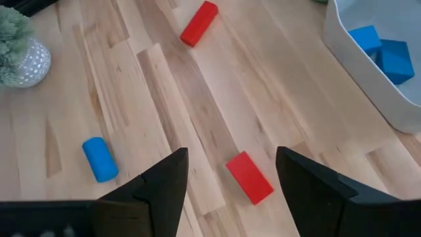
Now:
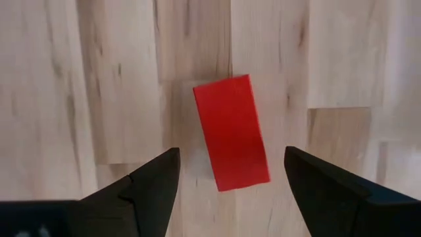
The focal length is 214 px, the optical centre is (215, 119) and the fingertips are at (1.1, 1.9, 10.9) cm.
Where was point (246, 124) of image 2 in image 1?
[252, 170]
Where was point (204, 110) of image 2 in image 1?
[233, 170]
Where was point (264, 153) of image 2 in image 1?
[263, 178]
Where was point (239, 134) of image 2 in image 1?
[250, 175]
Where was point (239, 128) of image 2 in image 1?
[249, 172]
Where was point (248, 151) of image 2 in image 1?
[257, 180]
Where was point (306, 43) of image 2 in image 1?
[263, 129]
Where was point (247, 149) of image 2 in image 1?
[256, 179]
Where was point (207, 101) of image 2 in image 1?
[233, 166]
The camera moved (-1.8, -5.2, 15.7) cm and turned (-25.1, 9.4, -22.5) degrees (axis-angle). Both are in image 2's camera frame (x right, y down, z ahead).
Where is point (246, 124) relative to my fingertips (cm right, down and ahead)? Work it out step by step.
In image 1: (252, 170)
Lens distortion: small
Corrected for the turn = (252, 170) rotated by (25.1, -9.4, 22.5) degrees = (213, 80)
Disparity in y = 80 − 124 = -44 px
Pixels from centre = 80 − 119 = -39 px
Depth = (focal length × move down − pixels from centre × move ahead) ÷ disparity = (214 × (-5.2) − (-39) × 15.7) ÷ (-44) = (-1112.8 − (-612.3)) ÷ (-44) = -500.5 ÷ (-44) = 11.4 cm
Right of the camera = (x − centre x) × depth ÷ focal length = (246 − 215) × 11.4 ÷ 214 = 1.7 cm
Down from the camera = (y − centre y) × depth ÷ focal length = (124 − 119) × 11.4 ÷ 214 = 0.3 cm
Offset = (right, down, depth) − fingertips = (1.7, 0.3, 11.4) − (1.1, 1.9, 10.9) = (0.6, -1.6, 0.5) cm
Between the fingers? maybe
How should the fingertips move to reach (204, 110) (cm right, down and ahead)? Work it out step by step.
In image 1: (233, 170)
Lens distortion: small
Corrected for the turn = (233, 170) rotated by (25.1, -9.4, 22.5) degrees = (196, 73)
Disparity in y = 73 − 110 = -37 px
Pixels from centre = 73 − 119 = -46 px
Depth = (focal length × move down − pixels from centre × move ahead) ÷ disparity = (214 × (-5.2) − (-46) × 15.7) ÷ (-37) = (-1112.8 − (-722.2)) ÷ (-37) = -390.6 ÷ (-37) = 10.6 cm
Right of the camera = (x − centre x) × depth ÷ focal length = (204 − 215) × 10.6 ÷ 214 = -0.5 cm
Down from the camera = (y − centre y) × depth ÷ focal length = (110 − 119) × 10.6 ÷ 214 = -0.4 cm
Offset = (right, down, depth) − fingertips = (-0.5, -0.4, 10.6) − (1.1, 1.9, 10.9) = (-1.6, -2.3, -0.3) cm
Between the fingers? no
